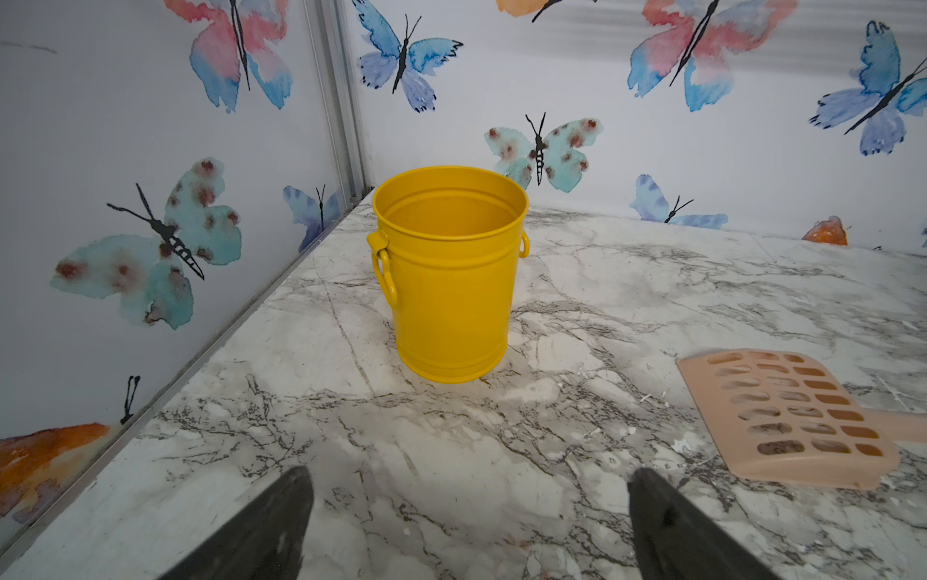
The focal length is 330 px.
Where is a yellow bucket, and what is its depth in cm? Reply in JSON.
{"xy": [449, 271], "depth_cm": 18.1}
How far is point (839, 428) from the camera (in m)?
0.196
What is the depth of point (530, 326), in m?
0.282
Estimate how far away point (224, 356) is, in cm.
24.8
